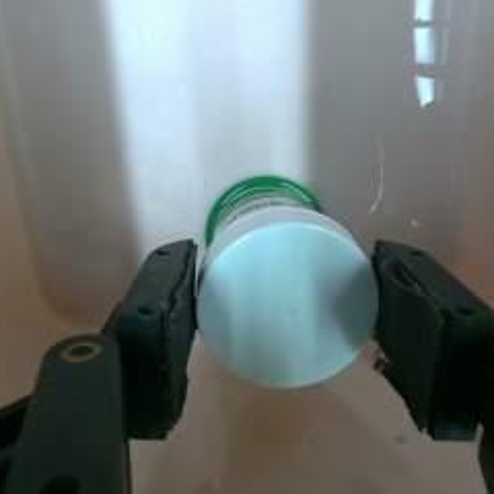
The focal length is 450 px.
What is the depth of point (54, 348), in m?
0.07
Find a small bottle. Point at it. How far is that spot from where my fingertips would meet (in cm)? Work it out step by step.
Where the fingertips would meet: pixel (279, 272), depth ~ 11.2 cm
Small bottle: pixel (287, 309), depth ~ 8.5 cm
Ahead = object depth - fingertip depth = 8.5 - 11.2 = -2.7 cm
Right of the fingertips ~ -0.1 cm
Down from the fingertips ~ 0.5 cm
Straight-line distance = sqrt(ahead**2 + right**2 + down**2) = sqrt((-2.7)**2 + (-0.1)**2 + 0.5**2) = 2.7 cm
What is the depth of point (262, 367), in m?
0.09
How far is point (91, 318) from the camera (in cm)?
14.8
